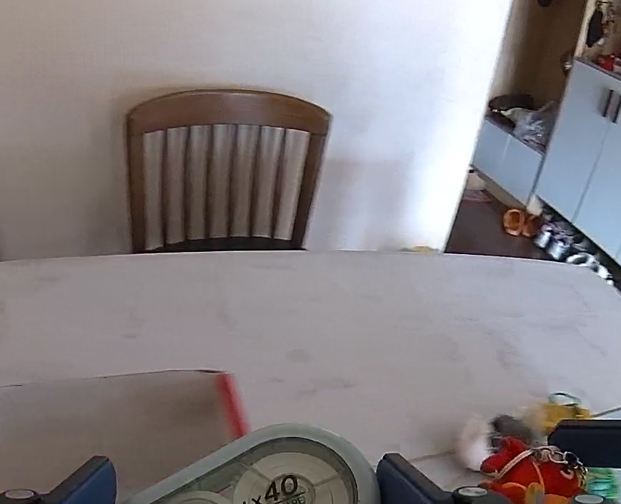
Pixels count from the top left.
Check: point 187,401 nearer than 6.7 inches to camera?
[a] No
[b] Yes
a
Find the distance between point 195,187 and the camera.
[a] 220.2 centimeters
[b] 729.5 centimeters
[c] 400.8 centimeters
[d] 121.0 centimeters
d
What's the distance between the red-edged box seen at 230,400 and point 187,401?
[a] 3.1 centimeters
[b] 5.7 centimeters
a
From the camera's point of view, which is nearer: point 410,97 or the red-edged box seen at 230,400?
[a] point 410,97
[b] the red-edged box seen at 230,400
b
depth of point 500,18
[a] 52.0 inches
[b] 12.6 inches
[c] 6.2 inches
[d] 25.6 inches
a
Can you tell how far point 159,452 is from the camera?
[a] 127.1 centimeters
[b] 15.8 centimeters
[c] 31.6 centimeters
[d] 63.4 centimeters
c
